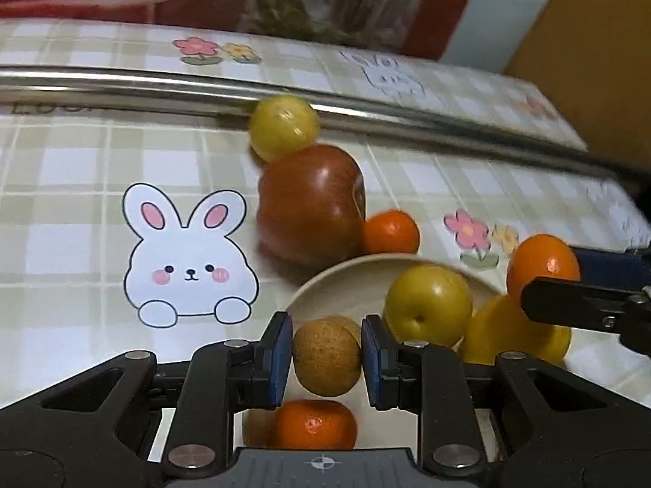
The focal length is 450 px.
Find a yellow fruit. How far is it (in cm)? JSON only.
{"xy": [284, 127], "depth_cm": 28.3}
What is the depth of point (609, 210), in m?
0.454
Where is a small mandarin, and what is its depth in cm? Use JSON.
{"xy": [390, 231], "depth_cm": 25.5}
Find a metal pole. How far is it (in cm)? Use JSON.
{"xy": [140, 93], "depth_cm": 28.2}
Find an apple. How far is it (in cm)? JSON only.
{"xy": [312, 210], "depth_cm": 22.1}
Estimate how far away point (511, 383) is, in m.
0.084
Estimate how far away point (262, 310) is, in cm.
22.9
